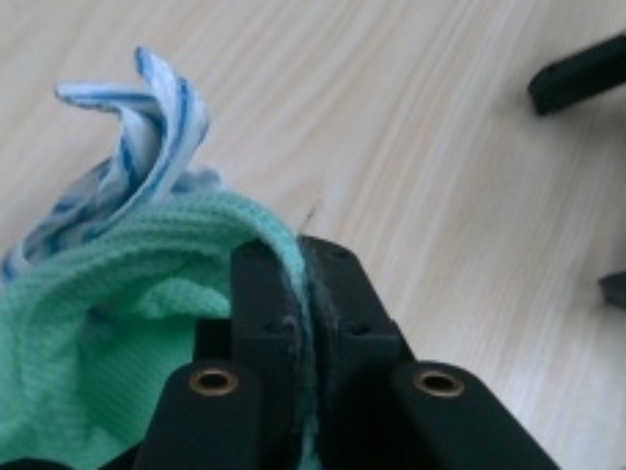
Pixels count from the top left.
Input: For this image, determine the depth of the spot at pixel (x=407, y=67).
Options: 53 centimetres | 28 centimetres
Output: 28 centimetres
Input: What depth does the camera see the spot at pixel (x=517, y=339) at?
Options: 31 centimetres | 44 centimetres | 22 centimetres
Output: 22 centimetres
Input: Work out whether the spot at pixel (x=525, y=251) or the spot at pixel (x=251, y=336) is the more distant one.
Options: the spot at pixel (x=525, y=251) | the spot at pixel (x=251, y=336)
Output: the spot at pixel (x=525, y=251)
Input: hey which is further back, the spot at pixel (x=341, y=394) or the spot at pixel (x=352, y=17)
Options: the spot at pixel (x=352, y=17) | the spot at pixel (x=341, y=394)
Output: the spot at pixel (x=352, y=17)
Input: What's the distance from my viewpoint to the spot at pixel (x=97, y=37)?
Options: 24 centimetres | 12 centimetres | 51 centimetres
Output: 24 centimetres
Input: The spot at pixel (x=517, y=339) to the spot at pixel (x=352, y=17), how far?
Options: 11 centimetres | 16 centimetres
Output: 16 centimetres
